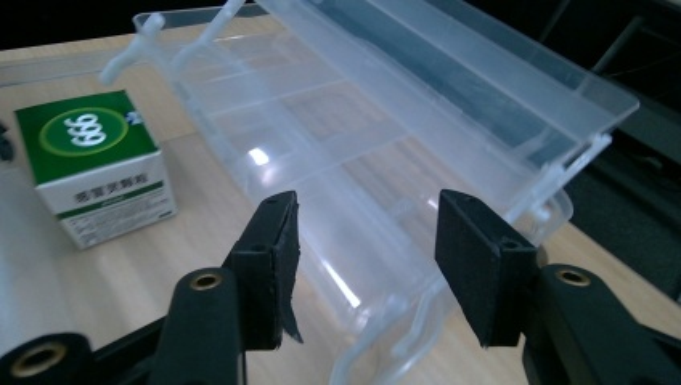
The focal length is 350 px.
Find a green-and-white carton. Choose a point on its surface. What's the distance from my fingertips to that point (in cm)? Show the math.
Where the fingertips would meet: pixel (367, 212), depth ≈ 11.2 cm
Green-and-white carton: pixel (93, 151), depth ≈ 24.5 cm
Forward = object depth − fingertip depth = 24.5 − 11.2 = 13.3 cm
Right of the fingertips ≈ -18.3 cm
Down from the fingertips ≈ -3.5 cm
Distance = √(forward² + right² + down²) = √(13.3² + (-18.3)² + (-3.5)²) = 22.9 cm
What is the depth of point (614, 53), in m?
1.367
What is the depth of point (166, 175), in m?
0.275
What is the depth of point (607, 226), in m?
1.326
